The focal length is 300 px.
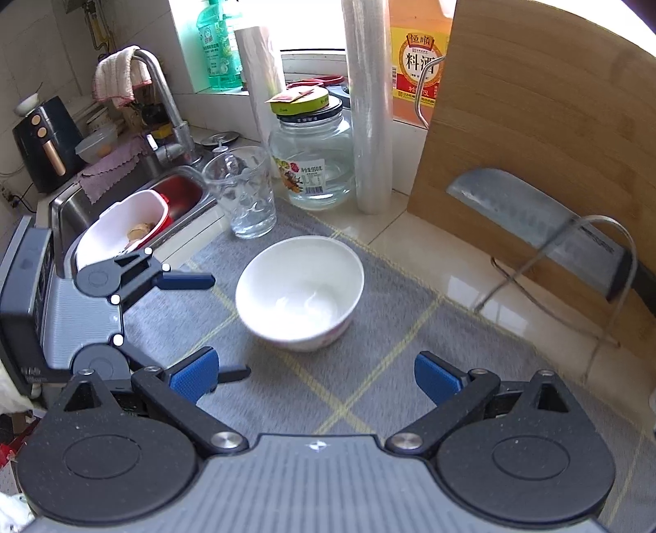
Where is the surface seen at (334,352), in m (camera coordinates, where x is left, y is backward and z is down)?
(-0.015, -0.263, 0.063)

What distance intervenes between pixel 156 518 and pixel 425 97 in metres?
0.375

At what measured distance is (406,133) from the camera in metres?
0.328

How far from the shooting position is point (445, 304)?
0.278m

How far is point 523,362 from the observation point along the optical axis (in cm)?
22.6

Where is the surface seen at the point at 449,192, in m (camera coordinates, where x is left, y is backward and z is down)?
(-0.119, -0.251, -0.079)

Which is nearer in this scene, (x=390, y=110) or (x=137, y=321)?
(x=390, y=110)

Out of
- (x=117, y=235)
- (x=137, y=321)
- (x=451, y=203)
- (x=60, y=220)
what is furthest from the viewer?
(x=60, y=220)

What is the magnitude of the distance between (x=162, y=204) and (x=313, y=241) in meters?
0.341

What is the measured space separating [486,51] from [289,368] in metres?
0.328

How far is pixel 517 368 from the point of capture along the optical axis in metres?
0.224

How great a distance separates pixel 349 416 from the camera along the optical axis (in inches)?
8.95

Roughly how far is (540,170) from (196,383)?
269 mm

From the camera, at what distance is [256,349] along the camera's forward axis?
276 mm

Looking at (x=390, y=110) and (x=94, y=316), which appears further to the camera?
(x=390, y=110)

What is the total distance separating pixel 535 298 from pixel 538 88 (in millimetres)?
210

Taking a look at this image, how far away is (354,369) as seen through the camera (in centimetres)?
25.2

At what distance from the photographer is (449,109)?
0.221 m

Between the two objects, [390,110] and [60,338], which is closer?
[60,338]

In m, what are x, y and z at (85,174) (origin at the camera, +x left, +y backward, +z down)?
(0.692, -0.684, -0.315)

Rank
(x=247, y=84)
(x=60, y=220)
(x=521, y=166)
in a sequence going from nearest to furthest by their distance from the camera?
1. (x=521, y=166)
2. (x=247, y=84)
3. (x=60, y=220)

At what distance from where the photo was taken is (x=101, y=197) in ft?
2.443

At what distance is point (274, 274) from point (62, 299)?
0.626 ft
